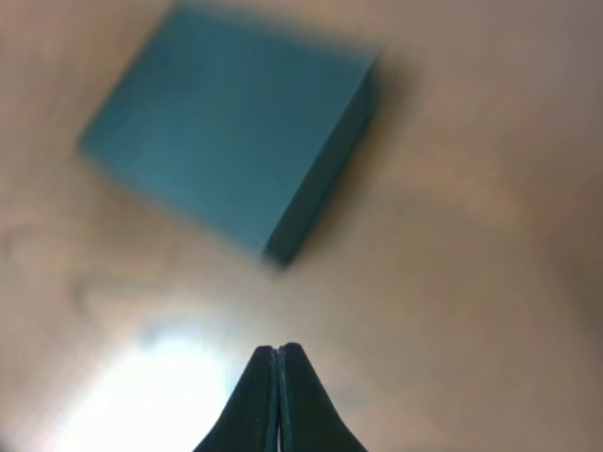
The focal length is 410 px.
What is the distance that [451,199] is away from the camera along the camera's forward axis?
1.156ft

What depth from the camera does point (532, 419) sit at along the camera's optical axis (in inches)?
11.83

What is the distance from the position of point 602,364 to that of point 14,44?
69.3 cm

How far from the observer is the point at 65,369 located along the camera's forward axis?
36.6 cm

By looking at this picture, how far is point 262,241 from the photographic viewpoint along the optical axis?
0.285 meters

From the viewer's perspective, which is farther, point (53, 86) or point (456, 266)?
point (53, 86)

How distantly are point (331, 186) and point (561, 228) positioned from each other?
0.599ft

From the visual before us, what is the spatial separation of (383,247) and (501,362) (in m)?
0.121

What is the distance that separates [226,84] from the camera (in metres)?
0.327

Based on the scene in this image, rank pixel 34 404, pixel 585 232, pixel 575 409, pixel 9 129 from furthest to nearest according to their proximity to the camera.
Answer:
pixel 9 129 → pixel 34 404 → pixel 585 232 → pixel 575 409

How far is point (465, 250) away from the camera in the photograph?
33.9 cm

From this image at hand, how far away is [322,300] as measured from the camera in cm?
34.7

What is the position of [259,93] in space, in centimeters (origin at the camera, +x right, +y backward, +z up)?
(-3.3, -31.9, 10.4)

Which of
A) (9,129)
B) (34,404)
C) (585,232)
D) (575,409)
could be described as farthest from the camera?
(9,129)

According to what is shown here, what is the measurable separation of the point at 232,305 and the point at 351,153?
0.568 ft

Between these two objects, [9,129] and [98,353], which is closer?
[98,353]

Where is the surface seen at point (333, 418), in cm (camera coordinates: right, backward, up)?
(0.5, -6.1, -2.9)

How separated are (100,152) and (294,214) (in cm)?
17.0

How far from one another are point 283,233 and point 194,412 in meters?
0.171

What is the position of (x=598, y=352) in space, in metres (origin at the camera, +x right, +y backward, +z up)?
(0.211, -0.306, -0.090)

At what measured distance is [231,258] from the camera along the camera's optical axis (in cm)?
36.9

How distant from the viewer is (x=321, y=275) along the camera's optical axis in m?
0.352

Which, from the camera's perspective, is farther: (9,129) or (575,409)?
(9,129)
